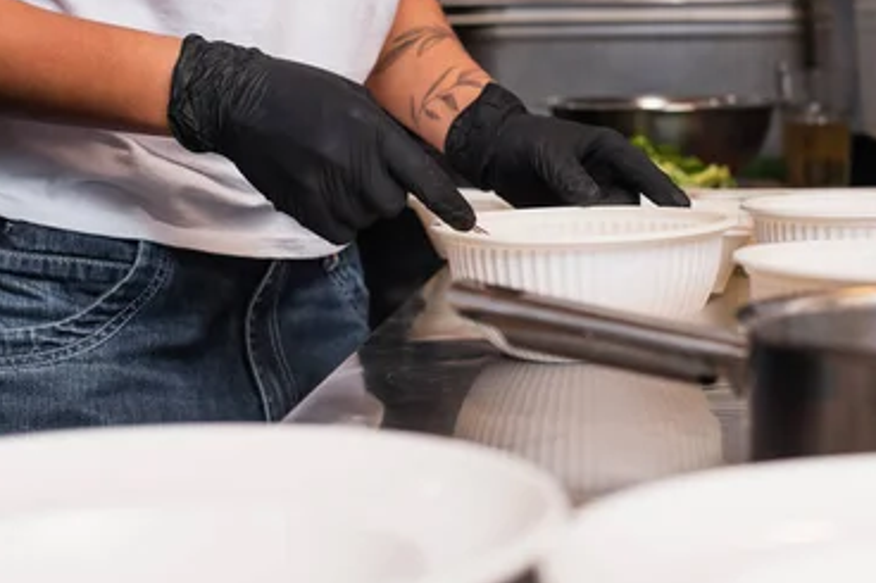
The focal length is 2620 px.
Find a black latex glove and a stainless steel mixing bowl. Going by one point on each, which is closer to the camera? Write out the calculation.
Black latex glove: at (305, 139), depth ≈ 146.2 cm
Stainless steel mixing bowl: at (681, 122), depth ≈ 225.0 cm
Depths: 146.2 < 225.0
Closer to the camera: black latex glove
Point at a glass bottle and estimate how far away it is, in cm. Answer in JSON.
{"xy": [812, 132], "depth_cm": 229.6}
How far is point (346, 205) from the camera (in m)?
1.47
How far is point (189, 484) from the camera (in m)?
1.08
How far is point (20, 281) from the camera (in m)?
1.60
